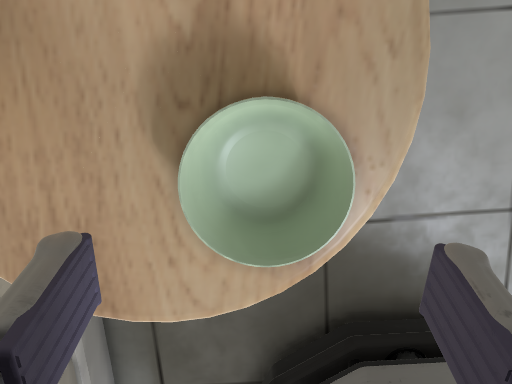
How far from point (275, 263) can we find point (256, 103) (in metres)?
0.074

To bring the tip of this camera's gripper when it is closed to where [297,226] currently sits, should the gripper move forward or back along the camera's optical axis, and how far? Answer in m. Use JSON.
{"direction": "forward", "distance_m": 0.095}

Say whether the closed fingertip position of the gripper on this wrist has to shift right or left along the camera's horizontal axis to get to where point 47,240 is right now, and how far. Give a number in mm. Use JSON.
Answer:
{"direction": "left", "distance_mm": 58}

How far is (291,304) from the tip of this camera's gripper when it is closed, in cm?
66.2

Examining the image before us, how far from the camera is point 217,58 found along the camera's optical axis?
0.733ft

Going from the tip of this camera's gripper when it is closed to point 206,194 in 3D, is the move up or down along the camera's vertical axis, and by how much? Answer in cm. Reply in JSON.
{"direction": "up", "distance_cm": 2.2}

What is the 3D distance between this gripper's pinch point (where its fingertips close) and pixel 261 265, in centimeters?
8.0

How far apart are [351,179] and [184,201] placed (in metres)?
0.075

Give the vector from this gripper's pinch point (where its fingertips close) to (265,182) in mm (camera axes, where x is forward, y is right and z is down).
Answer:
(98, 3, -28)

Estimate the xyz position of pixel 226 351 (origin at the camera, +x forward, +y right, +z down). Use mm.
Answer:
(801, -52, 281)

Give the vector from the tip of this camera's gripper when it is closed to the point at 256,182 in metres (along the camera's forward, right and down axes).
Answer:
(0.098, -0.002, -0.028)

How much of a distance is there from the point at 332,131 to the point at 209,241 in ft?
0.246

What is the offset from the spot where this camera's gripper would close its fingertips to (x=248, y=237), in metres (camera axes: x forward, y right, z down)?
(0.093, -0.006, 0.000)

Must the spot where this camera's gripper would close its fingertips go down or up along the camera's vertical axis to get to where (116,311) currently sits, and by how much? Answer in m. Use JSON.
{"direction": "down", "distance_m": 0.046}

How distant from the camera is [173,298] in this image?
0.856 feet

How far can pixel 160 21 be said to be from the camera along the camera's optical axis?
8.60 inches

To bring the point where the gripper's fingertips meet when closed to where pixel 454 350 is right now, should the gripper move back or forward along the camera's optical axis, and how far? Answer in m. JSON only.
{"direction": "back", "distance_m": 0.020}

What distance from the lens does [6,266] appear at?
25.5 centimetres

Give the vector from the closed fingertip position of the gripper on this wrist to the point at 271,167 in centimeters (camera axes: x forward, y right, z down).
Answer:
(9.6, 0.6, -3.6)

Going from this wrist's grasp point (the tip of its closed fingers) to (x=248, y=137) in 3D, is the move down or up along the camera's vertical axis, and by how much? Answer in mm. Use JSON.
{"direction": "up", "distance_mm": 50}
